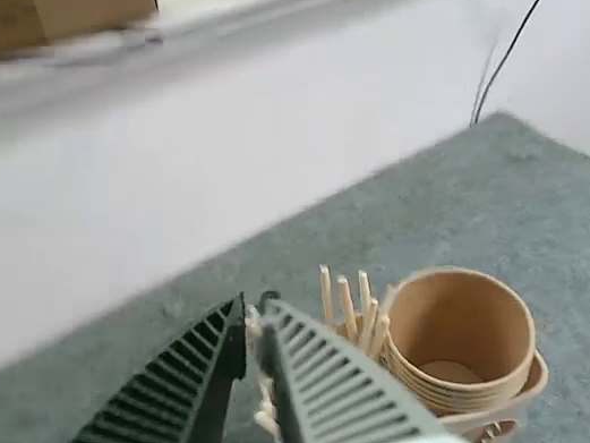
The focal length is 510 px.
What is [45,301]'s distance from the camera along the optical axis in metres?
0.480

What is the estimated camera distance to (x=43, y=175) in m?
0.411

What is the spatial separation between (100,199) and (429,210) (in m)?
0.370

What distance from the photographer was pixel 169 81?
42.7 cm

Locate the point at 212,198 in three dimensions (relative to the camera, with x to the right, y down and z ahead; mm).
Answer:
(-86, -24, 528)

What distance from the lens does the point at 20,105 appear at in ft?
1.198

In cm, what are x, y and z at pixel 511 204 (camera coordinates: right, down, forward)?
(25.1, -2.0, 61.0)

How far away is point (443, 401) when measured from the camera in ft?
0.848

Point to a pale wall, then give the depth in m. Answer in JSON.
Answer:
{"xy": [136, 172], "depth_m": 0.460}

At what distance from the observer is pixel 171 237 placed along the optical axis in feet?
1.726

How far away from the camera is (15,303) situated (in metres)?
0.462

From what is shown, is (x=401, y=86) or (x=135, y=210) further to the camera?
(x=401, y=86)

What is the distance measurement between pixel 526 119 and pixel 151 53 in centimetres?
58.1

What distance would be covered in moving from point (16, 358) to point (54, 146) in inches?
9.04

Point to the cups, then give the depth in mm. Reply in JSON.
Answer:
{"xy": [460, 337], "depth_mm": 330}

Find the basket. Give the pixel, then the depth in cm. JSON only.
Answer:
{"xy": [498, 420], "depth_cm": 28.1}

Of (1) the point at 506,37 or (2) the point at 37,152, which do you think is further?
(1) the point at 506,37

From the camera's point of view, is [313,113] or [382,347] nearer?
[382,347]

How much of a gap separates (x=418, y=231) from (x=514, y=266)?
0.104 m

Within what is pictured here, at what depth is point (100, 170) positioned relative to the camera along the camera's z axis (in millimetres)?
438
